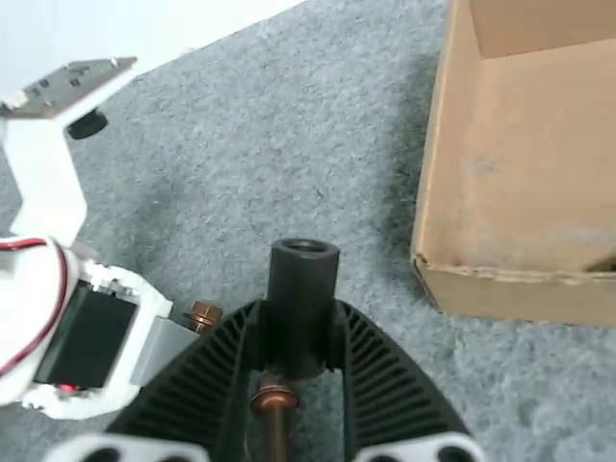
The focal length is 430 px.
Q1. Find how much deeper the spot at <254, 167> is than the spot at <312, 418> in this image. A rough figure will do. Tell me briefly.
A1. Around 98 mm, I think.

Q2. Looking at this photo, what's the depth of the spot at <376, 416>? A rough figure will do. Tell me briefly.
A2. Looks like 84 mm.

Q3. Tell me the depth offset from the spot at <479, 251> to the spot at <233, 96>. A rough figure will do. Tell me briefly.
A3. Close to 145 mm.

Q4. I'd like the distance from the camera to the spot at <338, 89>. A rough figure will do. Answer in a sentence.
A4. The depth is 286 mm.

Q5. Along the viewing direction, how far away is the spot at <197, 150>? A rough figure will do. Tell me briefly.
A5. Looks like 314 mm.

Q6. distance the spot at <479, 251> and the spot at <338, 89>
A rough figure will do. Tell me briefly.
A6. roughly 153 mm

